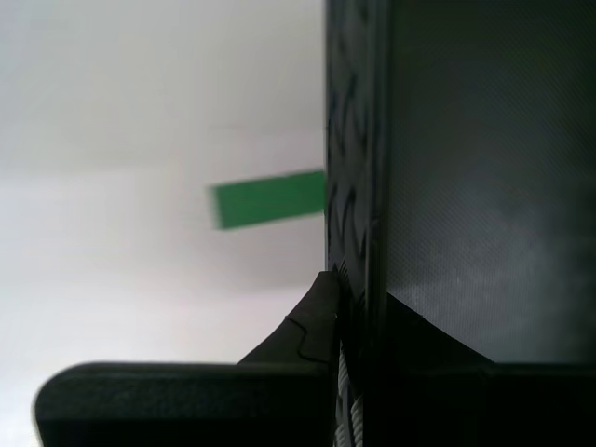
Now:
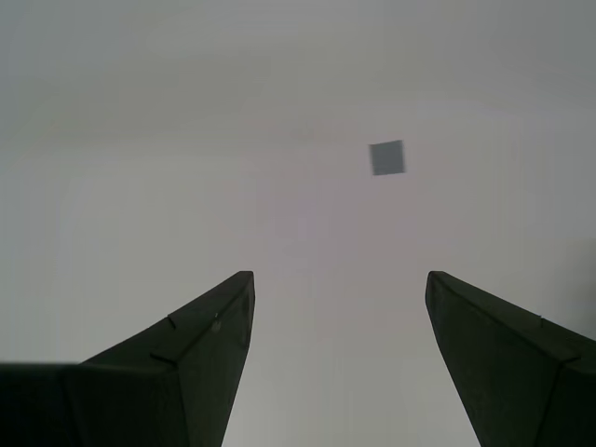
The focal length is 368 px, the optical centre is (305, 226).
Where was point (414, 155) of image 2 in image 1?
out of view
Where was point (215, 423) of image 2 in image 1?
on the gripper
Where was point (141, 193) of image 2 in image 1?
out of view
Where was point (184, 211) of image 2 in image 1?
out of view
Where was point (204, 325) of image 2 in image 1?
on the gripper
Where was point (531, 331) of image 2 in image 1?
on the gripper
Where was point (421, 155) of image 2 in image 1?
out of view
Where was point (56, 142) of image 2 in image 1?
out of view
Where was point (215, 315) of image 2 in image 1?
on the gripper
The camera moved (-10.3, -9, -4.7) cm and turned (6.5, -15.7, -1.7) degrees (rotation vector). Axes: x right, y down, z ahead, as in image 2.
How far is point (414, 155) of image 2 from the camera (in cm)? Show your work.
In image 1: out of view, so can't triangulate
Depth by eye ≈ 27.3 cm
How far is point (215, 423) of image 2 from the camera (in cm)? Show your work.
In image 1: it moves with the camera, so can't triangulate
Depth by eye ≈ 7.5 cm
